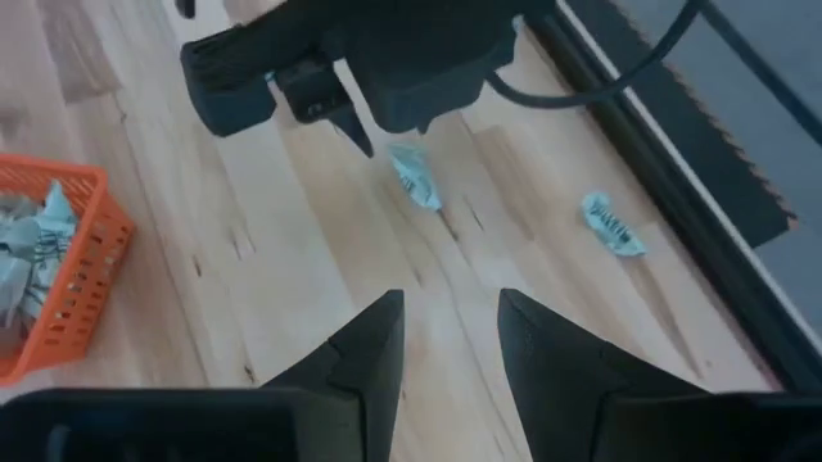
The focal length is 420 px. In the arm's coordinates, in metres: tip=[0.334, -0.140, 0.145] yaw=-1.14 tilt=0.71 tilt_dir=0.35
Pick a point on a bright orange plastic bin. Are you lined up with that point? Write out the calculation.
Bright orange plastic bin: pixel (58, 340)
Going straight down, the gripper lands at: (411, 351)
Gap right in the image: about -0.186 m
Gap up in the image: about 0.001 m
Image right, in the arm's axes = (cos(yaw), sin(yaw)) = (cos(-1.14), sin(-1.14)) = (0.418, -0.909)
Image up, in the arm's axes = (-sin(yaw), cos(yaw)) = (0.909, 0.418)
Move = gap right * image right + gap up * image up = -0.186 * (0.418, -0.909) + 0.001 * (0.909, 0.418) = (-0.077, 0.169) m
Target = tip + move = (0.334, -0.140) + (-0.077, 0.169) = (0.257, 0.029) m
Length of the move = sqrt((-0.077)^2 + 0.169^2) = 0.186 m
Lined up (within 0.02 m)? 0.186 >= 0.02, so no
